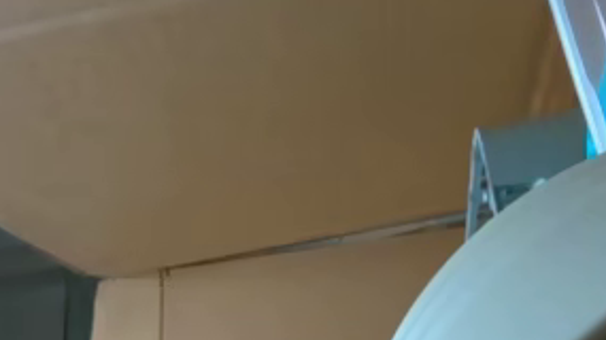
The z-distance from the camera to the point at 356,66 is 739 mm.
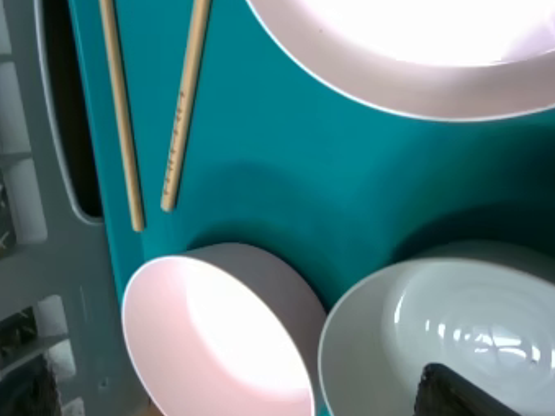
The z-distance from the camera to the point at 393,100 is 202 mm.
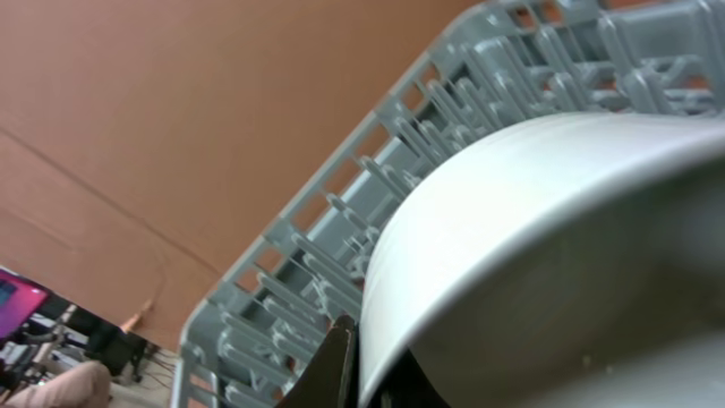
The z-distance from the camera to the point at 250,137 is 544 mm.
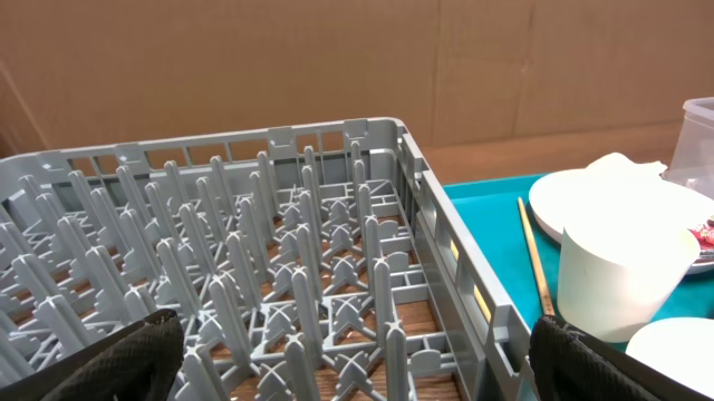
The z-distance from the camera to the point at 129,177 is 417 mm.
